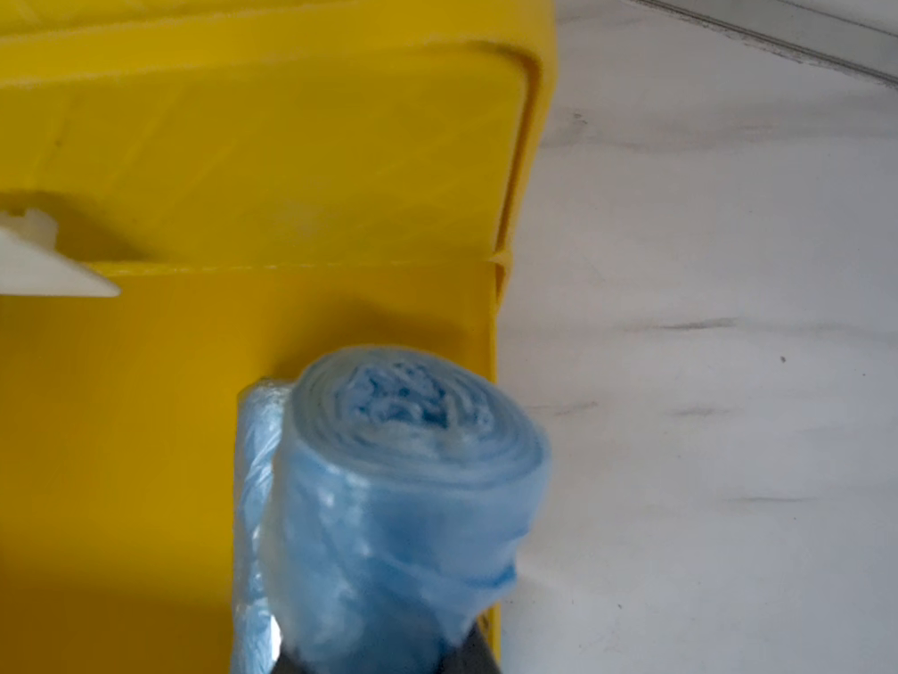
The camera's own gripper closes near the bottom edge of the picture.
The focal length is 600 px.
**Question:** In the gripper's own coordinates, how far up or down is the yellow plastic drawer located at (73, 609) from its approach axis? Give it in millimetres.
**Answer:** Down 88 mm

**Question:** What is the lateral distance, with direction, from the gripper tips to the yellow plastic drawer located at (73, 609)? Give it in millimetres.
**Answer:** Left 107 mm

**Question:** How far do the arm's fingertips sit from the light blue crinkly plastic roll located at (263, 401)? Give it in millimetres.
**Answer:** 92 mm

